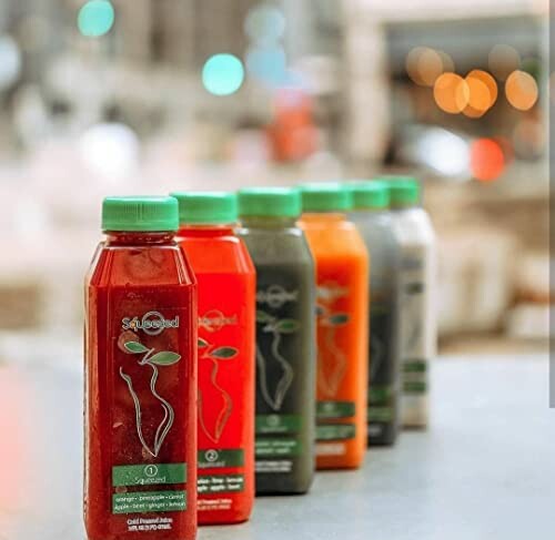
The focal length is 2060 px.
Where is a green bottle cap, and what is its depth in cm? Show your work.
Location: (140, 214)
Endpoints: (102, 214), (178, 214)
Apparent span = 178 - 102 = 76 px
Real span ≈ 4.1 cm
Depth = focal length * real span / apparent span = 2060 * 4.1 / 76 = 111.1 cm
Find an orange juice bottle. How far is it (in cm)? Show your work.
Location: (339, 325)
Endpoints: (330, 183), (345, 467)
Apparent span = sqrt((345 - 330)^2 + (467 - 183)^2) = 284 px
Real span ≈ 18.4 cm
Depth = focal length * real span / apparent span = 2060 * 18.4 / 284 = 133.5 cm
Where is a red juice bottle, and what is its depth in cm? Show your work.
Location: (221, 355)
Endpoints: (214, 193), (230, 521)
Apparent span = sqrt((230 - 214)^2 + (521 - 193)^2) = 328 px
Real span ≈ 19.2 cm
Depth = focal length * real span / apparent span = 2060 * 19.2 / 328 = 120.6 cm
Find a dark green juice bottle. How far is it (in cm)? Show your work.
Location: (281, 338)
Endpoints: (274, 187), (290, 491)
Apparent span = sqrt((290 - 274)^2 + (491 - 187)^2) = 304 px
Real span ≈ 18.6 cm
Depth = focal length * real span / apparent span = 2060 * 18.6 / 304 = 126.0 cm
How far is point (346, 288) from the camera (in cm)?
132.8
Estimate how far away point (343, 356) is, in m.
1.335
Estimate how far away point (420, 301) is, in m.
1.478
